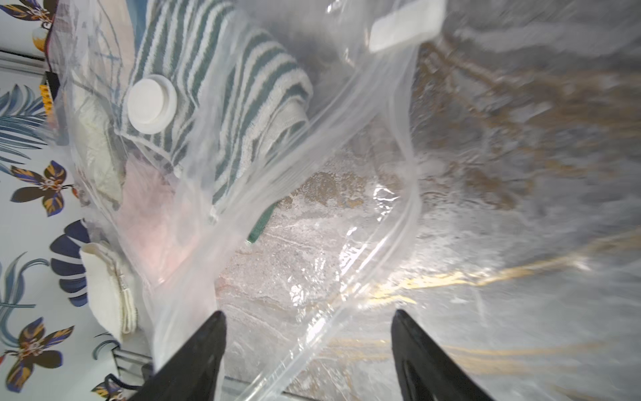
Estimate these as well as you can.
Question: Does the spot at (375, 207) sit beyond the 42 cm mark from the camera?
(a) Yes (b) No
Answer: (b)

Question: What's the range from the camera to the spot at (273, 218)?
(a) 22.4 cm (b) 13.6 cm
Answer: (a)

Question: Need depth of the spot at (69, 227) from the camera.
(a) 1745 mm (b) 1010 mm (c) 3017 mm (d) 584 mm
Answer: (d)

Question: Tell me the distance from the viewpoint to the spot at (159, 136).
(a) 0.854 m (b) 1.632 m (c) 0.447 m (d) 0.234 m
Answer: (d)

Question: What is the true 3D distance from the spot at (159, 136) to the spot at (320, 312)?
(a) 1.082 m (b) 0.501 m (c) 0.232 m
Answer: (c)

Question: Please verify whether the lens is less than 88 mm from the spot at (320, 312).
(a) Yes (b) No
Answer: (b)

